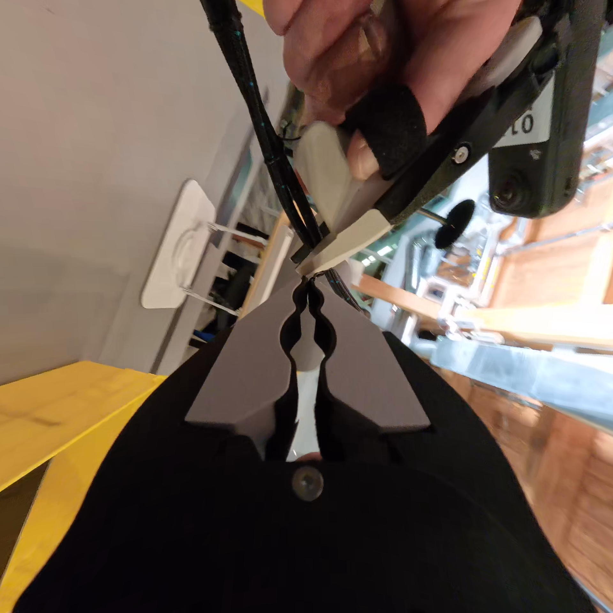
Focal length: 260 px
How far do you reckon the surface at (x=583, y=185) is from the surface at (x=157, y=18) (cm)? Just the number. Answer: 392.6
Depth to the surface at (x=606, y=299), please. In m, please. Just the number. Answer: 2.036
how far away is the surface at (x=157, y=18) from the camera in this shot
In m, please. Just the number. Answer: 0.250
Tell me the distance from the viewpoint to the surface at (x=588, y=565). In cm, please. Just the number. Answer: 174.5
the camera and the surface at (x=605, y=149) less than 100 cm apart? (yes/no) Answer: No.
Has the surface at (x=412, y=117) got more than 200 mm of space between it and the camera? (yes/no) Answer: No.
